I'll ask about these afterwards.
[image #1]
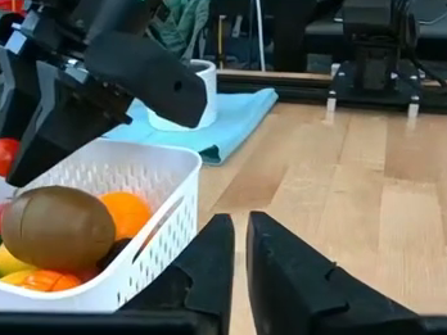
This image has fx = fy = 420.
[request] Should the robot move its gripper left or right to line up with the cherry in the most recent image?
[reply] left
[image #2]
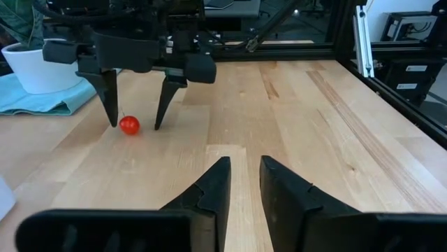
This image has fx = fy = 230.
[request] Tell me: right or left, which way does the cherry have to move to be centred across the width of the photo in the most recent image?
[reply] right
